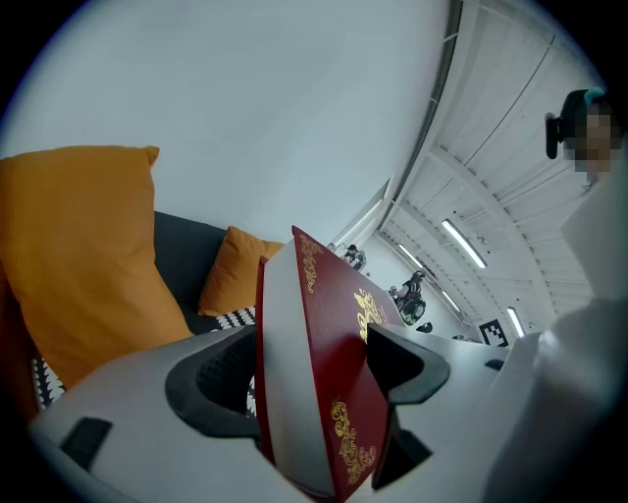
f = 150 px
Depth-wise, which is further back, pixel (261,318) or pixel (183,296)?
pixel (183,296)

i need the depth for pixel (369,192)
about 158.0 cm

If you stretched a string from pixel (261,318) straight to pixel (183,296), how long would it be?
about 58.6 cm

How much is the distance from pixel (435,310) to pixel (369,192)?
about 509.4 cm

